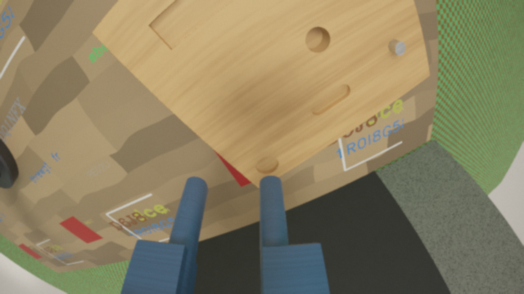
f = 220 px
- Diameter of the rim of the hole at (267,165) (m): 0.021
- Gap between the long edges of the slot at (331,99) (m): 0.014
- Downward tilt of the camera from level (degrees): 51
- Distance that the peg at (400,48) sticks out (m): 0.009
